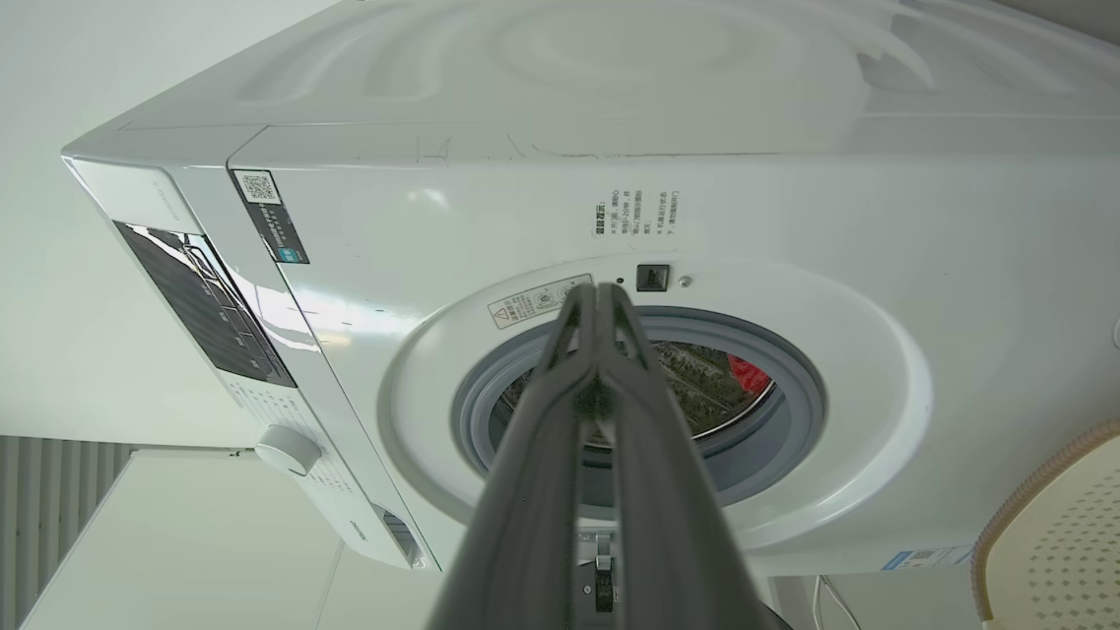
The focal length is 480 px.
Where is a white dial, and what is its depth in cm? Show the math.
Location: (290, 451)
Opposite edges: (263, 435), (312, 466)
Size in the image = √((312 - 263)² + (466 - 435)²) = 58 px
Real size ≈ 5.1 cm
Distance = focal length × real size / size in the image = 480 × 5.1 / 58 = 42.2 cm
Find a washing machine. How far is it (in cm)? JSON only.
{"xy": [885, 185], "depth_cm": 26.7}
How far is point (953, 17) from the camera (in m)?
0.569
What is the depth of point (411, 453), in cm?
47.2
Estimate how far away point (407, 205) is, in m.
0.276
